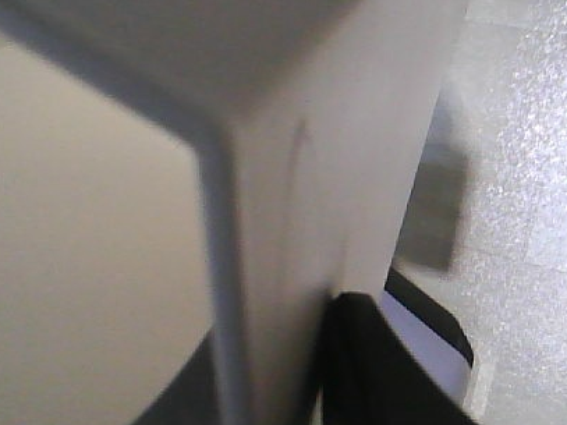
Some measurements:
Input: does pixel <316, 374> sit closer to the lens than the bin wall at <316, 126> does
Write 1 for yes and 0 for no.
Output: 0
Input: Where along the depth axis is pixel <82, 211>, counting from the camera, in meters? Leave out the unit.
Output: 0.334
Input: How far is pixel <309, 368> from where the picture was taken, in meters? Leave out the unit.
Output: 0.114
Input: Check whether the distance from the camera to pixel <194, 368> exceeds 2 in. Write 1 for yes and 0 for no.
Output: 1
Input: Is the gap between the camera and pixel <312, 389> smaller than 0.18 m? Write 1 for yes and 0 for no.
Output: 1
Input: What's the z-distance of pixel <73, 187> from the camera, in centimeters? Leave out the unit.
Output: 34.9
